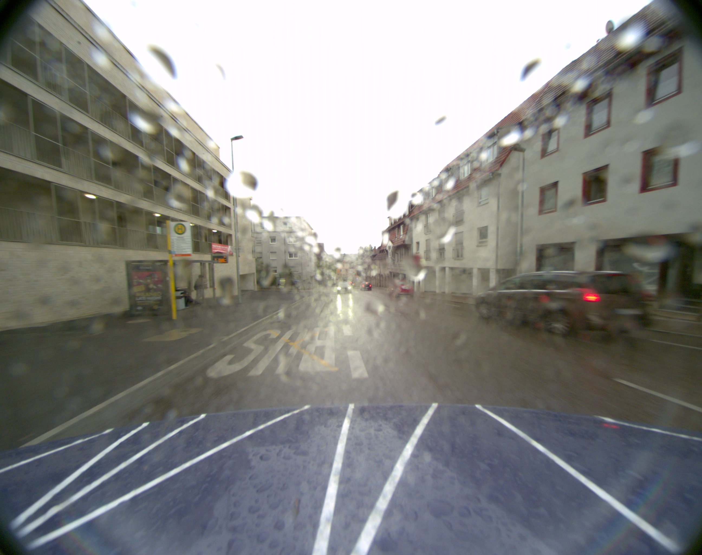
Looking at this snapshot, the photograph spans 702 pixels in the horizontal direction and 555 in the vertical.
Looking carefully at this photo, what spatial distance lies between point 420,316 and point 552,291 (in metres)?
4.70

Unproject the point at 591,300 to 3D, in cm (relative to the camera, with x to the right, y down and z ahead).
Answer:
(512, 43, 527)

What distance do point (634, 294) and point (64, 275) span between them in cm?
1748

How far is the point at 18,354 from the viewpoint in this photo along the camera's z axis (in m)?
5.60

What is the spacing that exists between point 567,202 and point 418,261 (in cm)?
1819

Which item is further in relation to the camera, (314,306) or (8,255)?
(314,306)

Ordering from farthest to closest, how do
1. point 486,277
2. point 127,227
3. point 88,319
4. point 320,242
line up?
point 320,242 > point 486,277 > point 127,227 > point 88,319

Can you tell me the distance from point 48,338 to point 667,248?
19079mm

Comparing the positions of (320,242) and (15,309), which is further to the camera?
(320,242)

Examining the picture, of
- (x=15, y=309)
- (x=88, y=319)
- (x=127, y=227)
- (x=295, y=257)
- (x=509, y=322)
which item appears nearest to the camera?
(x=509, y=322)

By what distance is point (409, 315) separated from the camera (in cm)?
1018

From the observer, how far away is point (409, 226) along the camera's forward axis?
30.8 m

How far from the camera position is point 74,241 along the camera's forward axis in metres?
10.2

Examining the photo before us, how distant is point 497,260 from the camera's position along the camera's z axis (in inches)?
601

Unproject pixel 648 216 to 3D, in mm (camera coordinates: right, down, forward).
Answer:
(9873, -2105, 8223)

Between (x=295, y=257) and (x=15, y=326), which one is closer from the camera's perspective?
(x=15, y=326)

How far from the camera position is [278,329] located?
8.61 m

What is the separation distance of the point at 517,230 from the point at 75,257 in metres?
22.2

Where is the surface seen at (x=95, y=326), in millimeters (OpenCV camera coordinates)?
(-9311, 1659, 8925)

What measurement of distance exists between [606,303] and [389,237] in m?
38.7

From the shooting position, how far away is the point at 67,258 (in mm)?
9904

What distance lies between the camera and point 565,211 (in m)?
11.0

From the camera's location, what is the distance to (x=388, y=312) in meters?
11.5
